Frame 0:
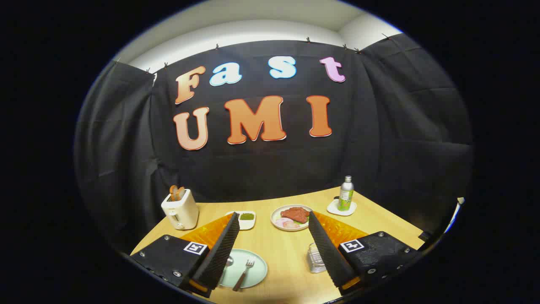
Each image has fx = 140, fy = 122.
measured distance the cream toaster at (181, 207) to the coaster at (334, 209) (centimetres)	69
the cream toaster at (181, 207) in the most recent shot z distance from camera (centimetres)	45
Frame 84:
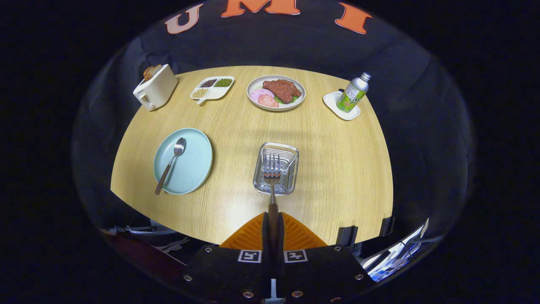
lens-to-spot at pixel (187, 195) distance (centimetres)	31
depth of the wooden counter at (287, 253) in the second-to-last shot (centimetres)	36
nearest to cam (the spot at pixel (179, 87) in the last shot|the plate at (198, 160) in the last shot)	plate at (198, 160) in the last shot
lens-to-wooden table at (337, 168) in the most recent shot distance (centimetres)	35
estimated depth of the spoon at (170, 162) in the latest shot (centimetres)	32
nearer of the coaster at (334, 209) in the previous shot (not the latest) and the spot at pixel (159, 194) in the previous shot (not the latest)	coaster at (334, 209) in the previous shot (not the latest)
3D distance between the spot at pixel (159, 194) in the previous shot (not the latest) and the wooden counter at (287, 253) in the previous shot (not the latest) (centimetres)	110
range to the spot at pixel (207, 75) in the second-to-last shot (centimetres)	74
